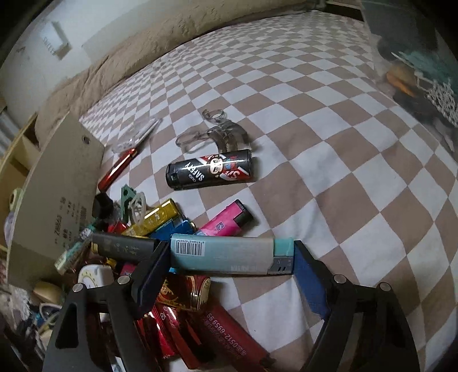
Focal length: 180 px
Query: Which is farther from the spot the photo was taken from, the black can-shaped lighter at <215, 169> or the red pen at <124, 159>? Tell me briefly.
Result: the red pen
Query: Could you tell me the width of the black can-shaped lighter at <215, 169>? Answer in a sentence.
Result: I'd put it at 26 millimetres.
